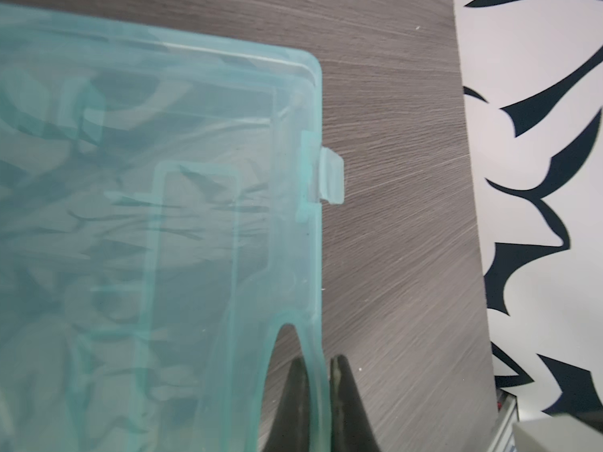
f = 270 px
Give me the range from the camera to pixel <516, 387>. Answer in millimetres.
about 448 millimetres

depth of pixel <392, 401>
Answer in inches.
about 10.0 inches

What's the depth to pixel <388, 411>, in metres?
about 0.250 metres

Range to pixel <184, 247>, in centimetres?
about 14.0 centimetres

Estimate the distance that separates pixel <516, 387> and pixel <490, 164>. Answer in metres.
about 0.360 metres

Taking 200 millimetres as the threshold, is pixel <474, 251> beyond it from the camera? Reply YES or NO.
YES

